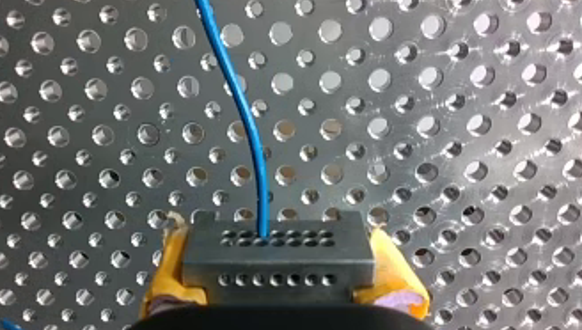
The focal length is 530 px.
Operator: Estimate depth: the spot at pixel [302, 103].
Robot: 0.228 m
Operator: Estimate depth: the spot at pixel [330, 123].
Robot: 0.229 m
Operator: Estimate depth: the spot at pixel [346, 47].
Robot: 0.218 m
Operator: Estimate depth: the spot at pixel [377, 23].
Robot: 0.216 m
